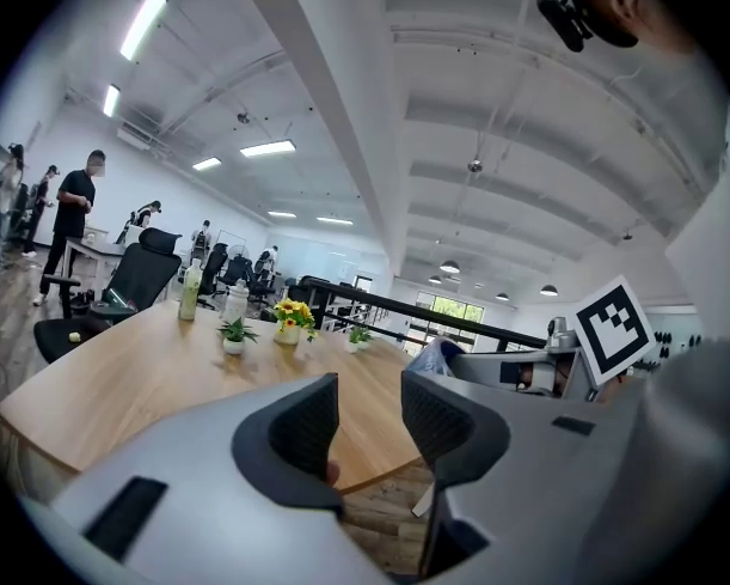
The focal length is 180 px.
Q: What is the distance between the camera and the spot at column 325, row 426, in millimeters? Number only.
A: 80
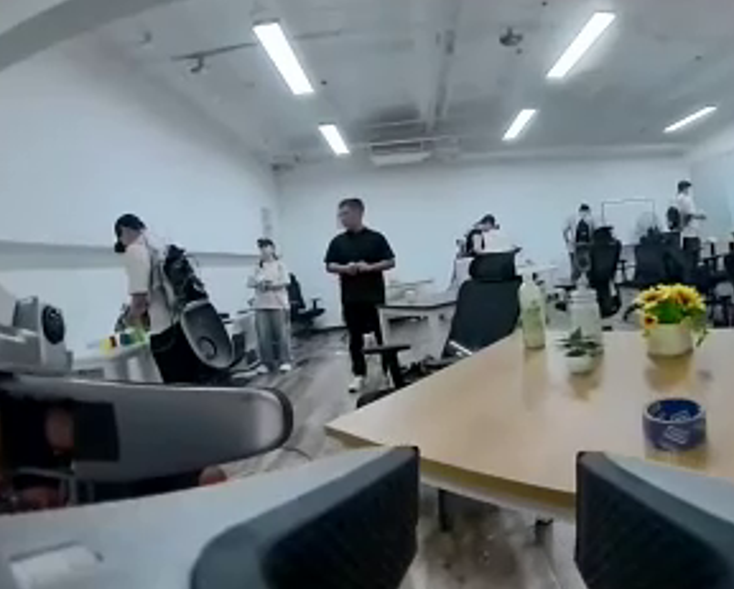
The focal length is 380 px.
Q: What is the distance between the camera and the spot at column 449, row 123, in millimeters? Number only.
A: 5635
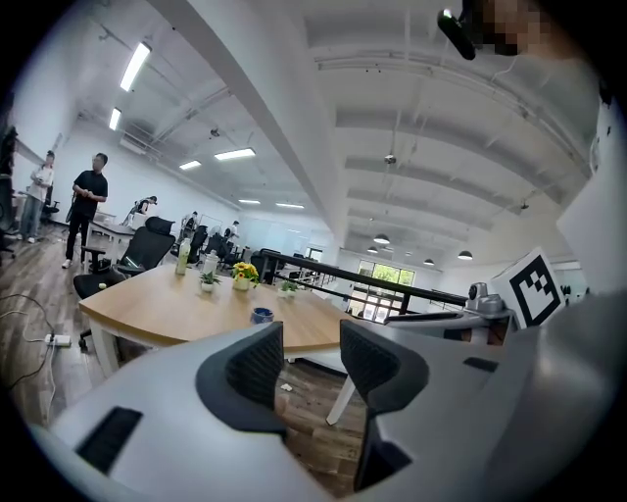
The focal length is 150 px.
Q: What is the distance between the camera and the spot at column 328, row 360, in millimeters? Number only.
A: 1354
